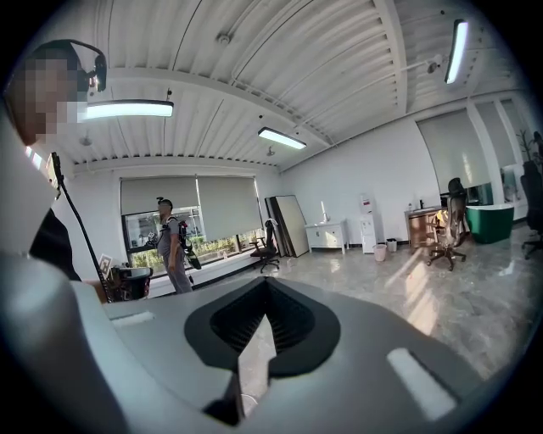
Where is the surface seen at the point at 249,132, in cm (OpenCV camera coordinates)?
(-37.8, -171.1, 235.3)

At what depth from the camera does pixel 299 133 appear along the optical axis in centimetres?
263.3

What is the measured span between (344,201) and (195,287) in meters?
4.190

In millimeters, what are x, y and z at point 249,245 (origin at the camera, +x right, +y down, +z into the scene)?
(-526, 884, 3759)

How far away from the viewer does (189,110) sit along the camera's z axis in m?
1.416

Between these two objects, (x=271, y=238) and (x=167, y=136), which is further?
(x=271, y=238)

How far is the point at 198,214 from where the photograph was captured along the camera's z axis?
2960mm

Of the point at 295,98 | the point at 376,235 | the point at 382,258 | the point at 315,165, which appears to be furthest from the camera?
the point at 315,165

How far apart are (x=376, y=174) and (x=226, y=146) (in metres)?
3.508

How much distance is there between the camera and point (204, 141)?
7.393 ft

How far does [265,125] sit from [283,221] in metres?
2.478

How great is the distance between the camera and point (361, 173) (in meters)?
2.644

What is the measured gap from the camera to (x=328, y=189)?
133.53 inches

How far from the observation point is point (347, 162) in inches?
112.10

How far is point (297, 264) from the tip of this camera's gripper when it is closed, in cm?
315.2

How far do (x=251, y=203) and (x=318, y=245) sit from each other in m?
2.346

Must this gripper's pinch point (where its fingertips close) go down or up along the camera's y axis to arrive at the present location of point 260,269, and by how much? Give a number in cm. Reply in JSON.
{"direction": "down", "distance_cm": 129.7}

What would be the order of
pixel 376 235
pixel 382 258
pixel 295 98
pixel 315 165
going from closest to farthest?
pixel 295 98 < pixel 382 258 < pixel 376 235 < pixel 315 165

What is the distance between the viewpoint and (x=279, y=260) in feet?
11.590

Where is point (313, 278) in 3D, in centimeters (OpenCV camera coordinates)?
(84.3, 114.9, 214.3)

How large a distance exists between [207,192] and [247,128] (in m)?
1.861

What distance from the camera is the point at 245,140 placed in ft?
8.511

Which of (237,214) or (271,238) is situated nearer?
(271,238)

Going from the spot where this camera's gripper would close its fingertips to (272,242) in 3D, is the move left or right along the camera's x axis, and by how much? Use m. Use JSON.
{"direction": "right", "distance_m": 0.135}

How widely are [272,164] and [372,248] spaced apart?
3839mm

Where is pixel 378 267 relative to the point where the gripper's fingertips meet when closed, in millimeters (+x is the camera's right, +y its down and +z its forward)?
(1981, 863, 1658)
